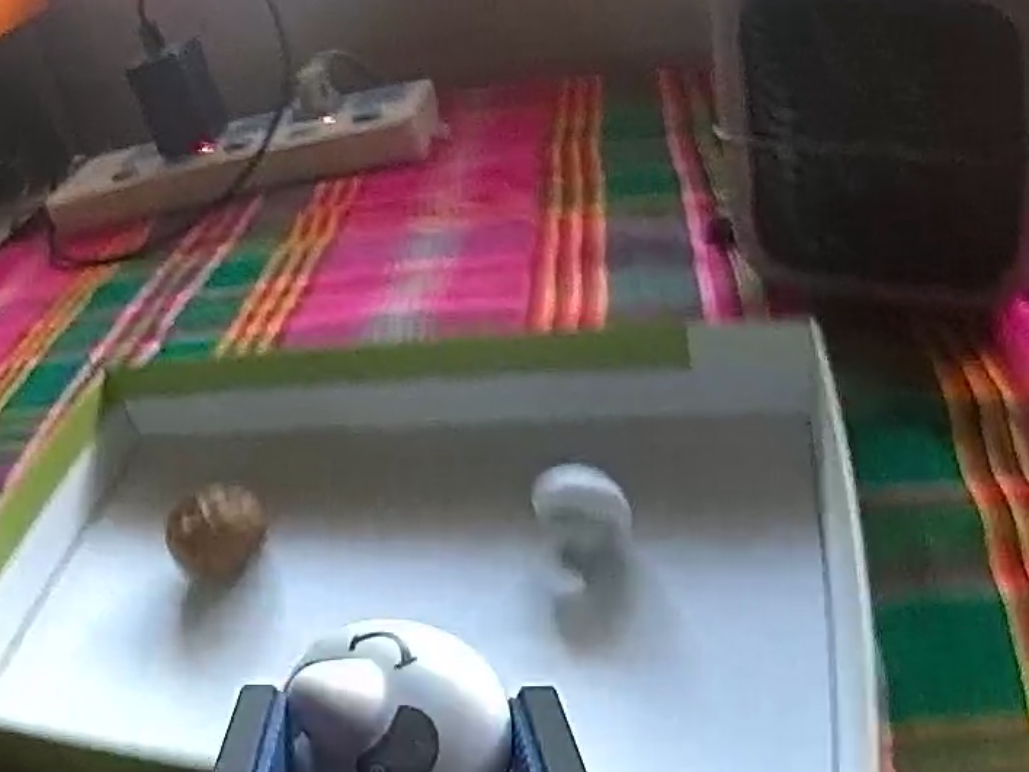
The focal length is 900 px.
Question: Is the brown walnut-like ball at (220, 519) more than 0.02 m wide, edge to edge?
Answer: yes

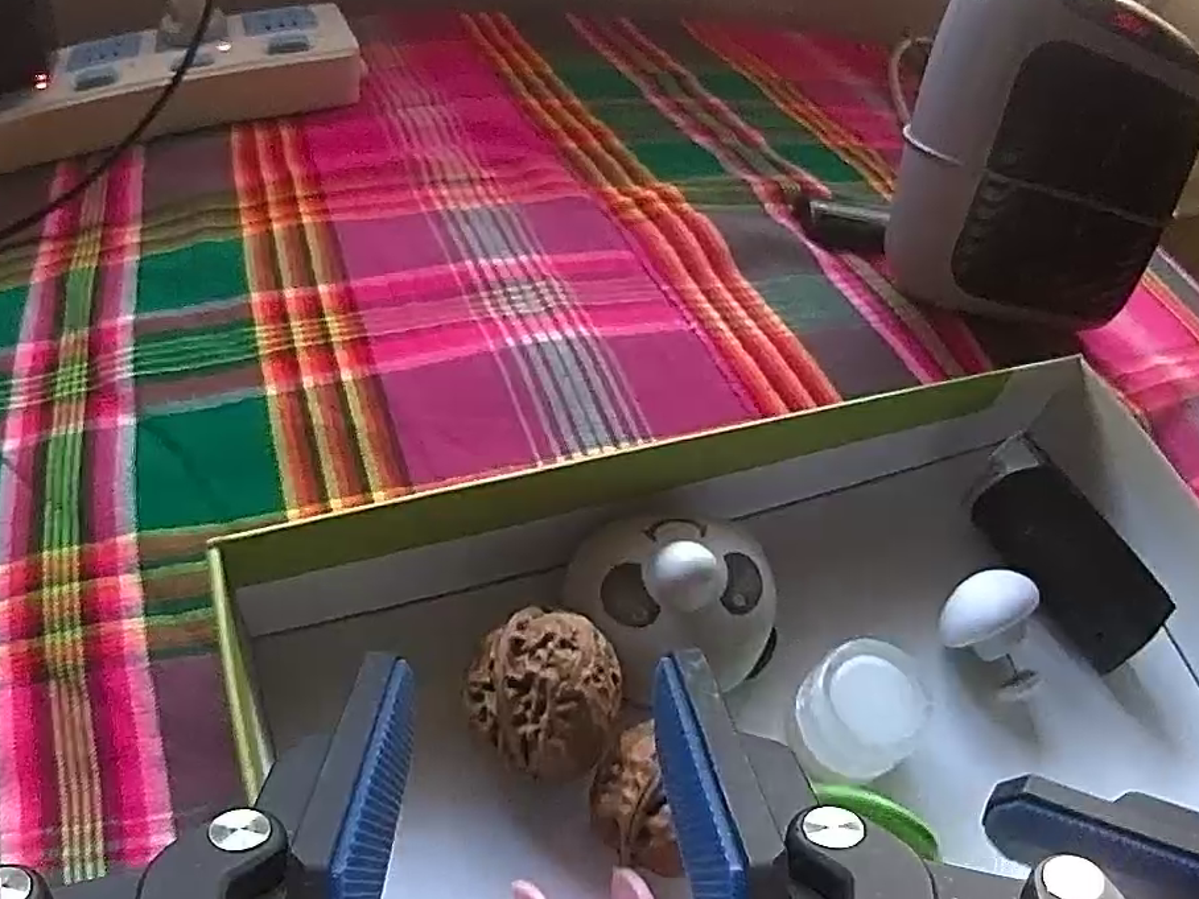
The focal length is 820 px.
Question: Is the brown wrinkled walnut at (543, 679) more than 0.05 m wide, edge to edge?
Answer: no

